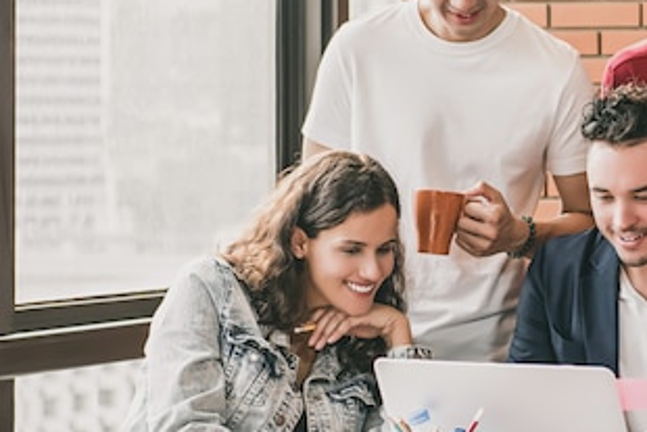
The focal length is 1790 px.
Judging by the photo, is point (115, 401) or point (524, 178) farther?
point (115, 401)

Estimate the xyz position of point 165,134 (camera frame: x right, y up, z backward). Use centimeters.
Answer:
(-42, 22, -480)

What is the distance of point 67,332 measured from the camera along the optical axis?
4.25m

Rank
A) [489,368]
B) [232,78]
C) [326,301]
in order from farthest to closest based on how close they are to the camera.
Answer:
[232,78], [326,301], [489,368]

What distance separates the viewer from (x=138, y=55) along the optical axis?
185 inches

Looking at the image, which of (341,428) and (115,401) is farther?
(115,401)

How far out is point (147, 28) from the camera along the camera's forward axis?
4.72 metres

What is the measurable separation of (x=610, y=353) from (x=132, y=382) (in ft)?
5.96

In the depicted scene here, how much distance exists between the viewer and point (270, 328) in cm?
317

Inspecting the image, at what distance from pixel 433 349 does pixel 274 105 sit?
1879 mm

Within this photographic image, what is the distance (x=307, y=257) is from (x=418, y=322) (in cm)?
42

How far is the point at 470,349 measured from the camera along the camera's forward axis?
11.7 ft

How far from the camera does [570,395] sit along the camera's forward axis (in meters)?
2.66

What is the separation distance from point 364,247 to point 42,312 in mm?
1287

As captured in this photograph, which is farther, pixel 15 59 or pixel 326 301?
pixel 15 59

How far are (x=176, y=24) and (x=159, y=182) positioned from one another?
432mm

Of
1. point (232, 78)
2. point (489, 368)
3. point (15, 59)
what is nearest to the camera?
point (489, 368)

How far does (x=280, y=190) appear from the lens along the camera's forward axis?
3274mm

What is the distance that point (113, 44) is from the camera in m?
4.58

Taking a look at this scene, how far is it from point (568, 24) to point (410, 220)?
1.83 metres

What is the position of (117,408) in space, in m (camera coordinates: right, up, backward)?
(-0.52, -0.49, -4.60)

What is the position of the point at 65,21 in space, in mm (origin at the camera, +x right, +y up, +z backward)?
(-620, 468, -4370)

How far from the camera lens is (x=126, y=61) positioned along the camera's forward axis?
464 cm
